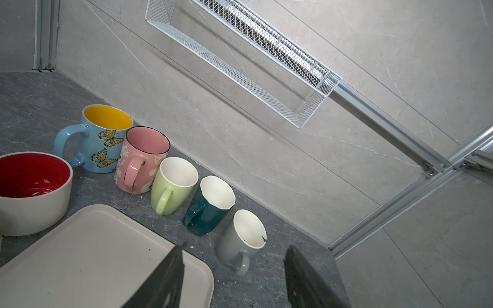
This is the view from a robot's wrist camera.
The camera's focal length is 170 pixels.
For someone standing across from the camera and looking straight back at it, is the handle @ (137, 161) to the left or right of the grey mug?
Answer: right
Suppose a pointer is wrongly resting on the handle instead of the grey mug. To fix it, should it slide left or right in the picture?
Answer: right
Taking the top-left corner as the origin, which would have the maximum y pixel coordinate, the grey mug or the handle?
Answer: the grey mug
